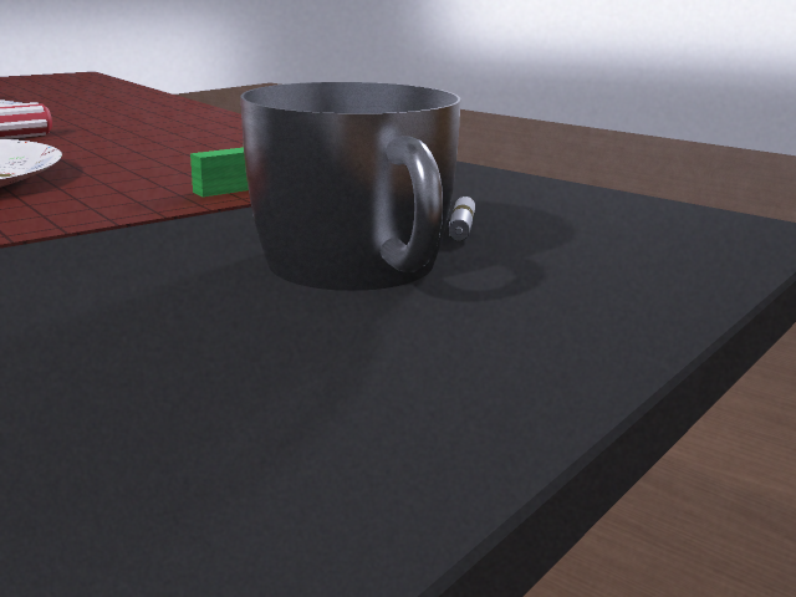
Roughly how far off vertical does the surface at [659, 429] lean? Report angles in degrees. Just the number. 0
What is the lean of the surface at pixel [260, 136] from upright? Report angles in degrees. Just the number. 1
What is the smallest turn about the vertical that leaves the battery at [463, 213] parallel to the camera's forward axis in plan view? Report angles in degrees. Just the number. 8
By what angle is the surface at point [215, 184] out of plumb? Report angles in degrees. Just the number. 0
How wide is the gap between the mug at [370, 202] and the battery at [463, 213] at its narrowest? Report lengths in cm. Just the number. 1.7
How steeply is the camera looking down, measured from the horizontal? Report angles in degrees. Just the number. 21
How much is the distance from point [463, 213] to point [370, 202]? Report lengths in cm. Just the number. 10.0
